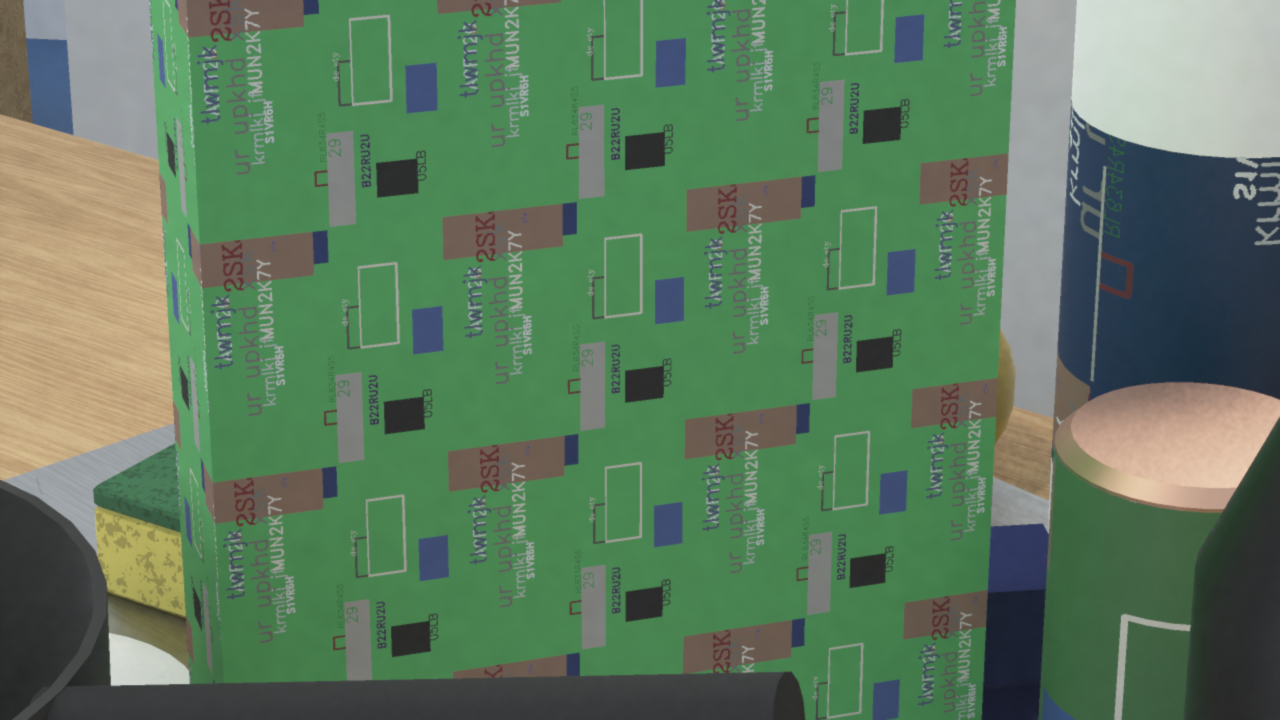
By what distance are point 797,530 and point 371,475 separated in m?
0.117

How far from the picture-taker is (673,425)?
84.1 cm

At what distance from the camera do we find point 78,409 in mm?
1148

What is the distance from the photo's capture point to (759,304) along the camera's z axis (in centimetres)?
83.6

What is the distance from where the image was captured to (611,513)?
84.6 centimetres

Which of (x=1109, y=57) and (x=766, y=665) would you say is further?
(x=1109, y=57)

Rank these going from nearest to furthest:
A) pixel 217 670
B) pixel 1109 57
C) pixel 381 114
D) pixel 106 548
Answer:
pixel 381 114 → pixel 217 670 → pixel 1109 57 → pixel 106 548

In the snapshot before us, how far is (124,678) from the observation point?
0.963 metres

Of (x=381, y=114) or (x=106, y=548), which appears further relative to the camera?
(x=106, y=548)

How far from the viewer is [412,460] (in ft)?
2.697

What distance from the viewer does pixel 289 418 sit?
2.648 feet

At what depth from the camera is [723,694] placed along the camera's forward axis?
0.672 m

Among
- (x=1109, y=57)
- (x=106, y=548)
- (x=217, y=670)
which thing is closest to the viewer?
(x=217, y=670)

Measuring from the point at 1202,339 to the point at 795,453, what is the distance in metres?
0.156

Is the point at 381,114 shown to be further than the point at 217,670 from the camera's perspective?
No

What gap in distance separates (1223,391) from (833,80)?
152 mm

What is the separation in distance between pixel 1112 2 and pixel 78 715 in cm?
37.4

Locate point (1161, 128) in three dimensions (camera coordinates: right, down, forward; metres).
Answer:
(0.146, -0.065, 0.931)

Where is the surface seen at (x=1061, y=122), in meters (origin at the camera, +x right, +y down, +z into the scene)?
(0.173, -0.098, 1.367)

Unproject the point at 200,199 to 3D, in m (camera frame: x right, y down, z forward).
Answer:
(-0.103, -0.038, 0.779)

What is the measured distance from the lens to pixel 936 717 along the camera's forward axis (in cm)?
90.2

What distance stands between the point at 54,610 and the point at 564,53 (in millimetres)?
186

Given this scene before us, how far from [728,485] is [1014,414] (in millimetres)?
311
